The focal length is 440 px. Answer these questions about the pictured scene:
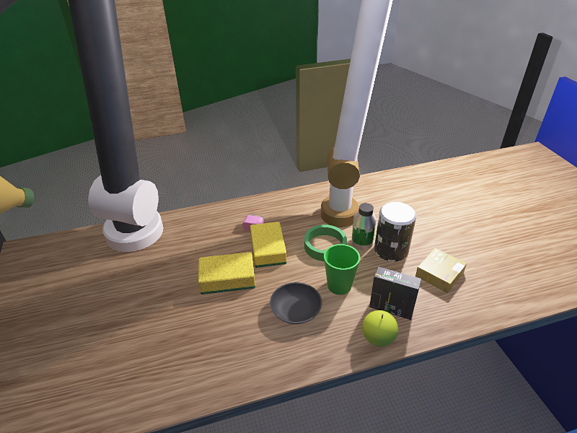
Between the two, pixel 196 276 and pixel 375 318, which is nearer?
pixel 375 318

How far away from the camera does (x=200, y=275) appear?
0.865m

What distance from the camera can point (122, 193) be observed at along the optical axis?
906 millimetres

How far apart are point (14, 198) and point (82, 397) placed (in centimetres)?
33.3

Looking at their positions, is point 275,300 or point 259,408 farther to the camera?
point 275,300

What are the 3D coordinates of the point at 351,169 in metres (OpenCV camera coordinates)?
(0.133, -0.100, 0.929)

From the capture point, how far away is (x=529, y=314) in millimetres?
825

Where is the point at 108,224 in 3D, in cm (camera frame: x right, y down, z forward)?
(-40.7, 1.9, 99.2)

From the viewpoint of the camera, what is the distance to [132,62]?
266.6cm

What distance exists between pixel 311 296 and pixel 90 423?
0.424 m

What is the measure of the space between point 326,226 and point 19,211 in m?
2.089

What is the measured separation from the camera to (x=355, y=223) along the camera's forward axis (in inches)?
36.76

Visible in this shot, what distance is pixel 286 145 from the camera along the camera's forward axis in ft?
9.488

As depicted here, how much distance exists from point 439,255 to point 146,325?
1.962 feet

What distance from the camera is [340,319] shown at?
0.822 meters

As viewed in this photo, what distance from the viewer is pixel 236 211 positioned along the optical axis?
1.080 m

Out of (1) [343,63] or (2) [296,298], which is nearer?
(2) [296,298]
